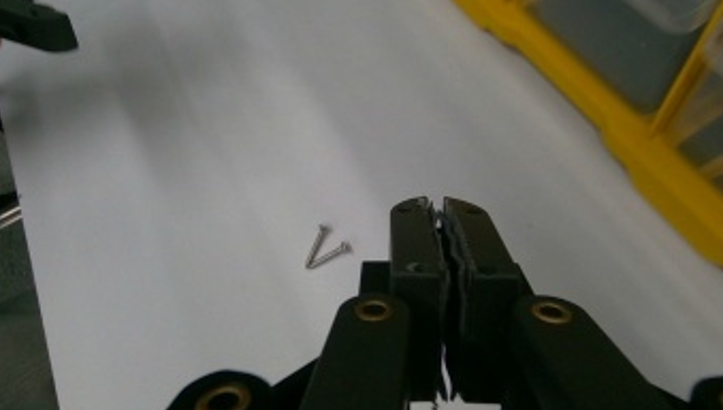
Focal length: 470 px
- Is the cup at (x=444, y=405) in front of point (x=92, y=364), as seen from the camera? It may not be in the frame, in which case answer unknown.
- unknown
- Locate the organizer and estimate the distance from the camera (millimetres). It may not be in the frame, in which case answer unknown.
- (x=683, y=169), 209mm
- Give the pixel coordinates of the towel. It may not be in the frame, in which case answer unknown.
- unknown
